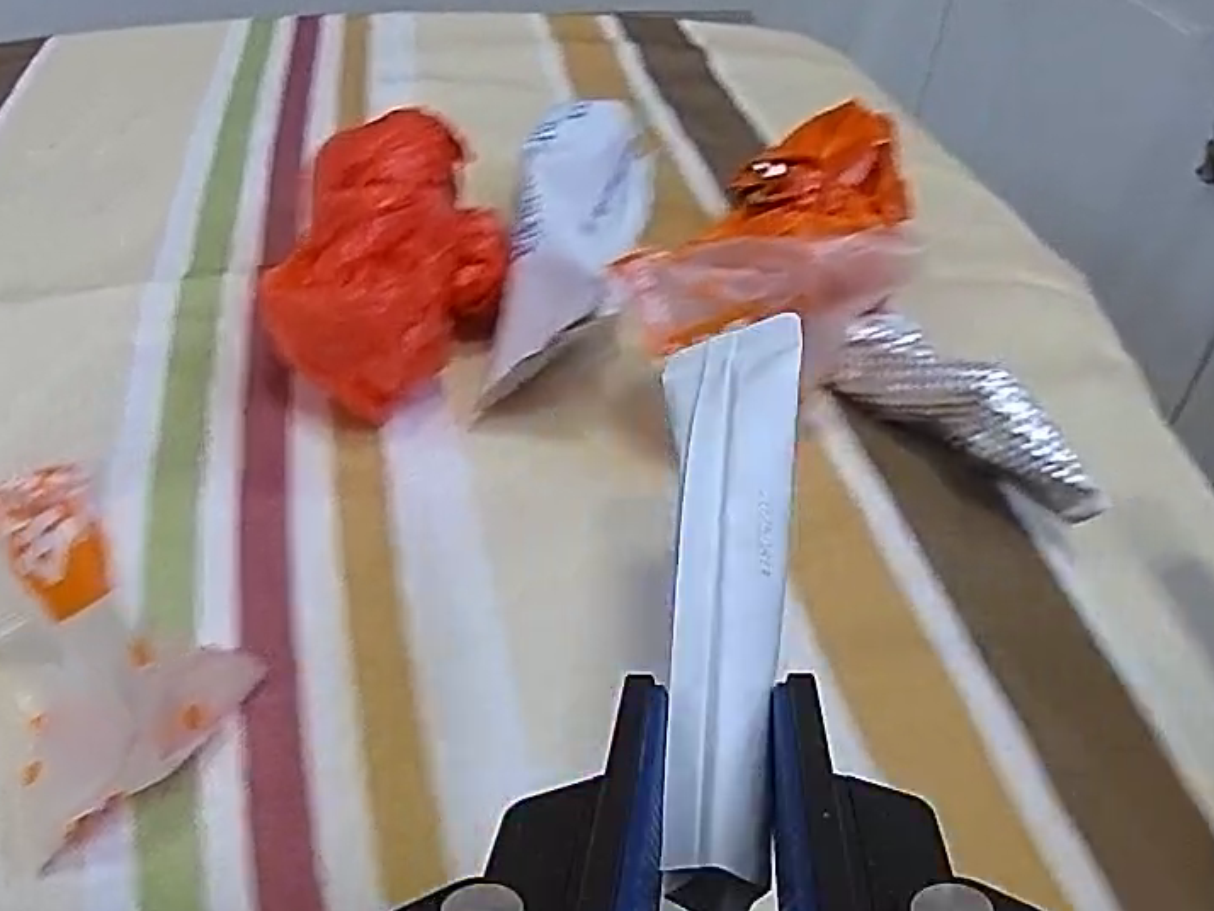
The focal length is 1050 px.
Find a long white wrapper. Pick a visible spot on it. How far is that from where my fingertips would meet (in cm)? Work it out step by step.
Where the fingertips would meet: at (722, 727), depth ≈ 13.1 cm
Long white wrapper: at (733, 393), depth ≈ 15.5 cm
Forward = object depth − fingertip depth = 15.5 − 13.1 = 2.4 cm
Right of the fingertips ≈ 0.2 cm
Down from the fingertips ≈ -4.4 cm
Distance = √(forward² + right² + down²) = √(2.4² + 0.2² + (-4.4)²) = 5.0 cm
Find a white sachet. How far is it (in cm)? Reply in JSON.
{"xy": [582, 209], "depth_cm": 25.6}
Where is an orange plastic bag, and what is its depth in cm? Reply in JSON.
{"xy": [364, 308], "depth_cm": 20.3}
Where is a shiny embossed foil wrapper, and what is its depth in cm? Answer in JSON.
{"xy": [978, 408], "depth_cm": 22.6}
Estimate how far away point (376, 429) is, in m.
0.224
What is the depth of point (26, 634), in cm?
16.8
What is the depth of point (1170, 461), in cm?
26.3
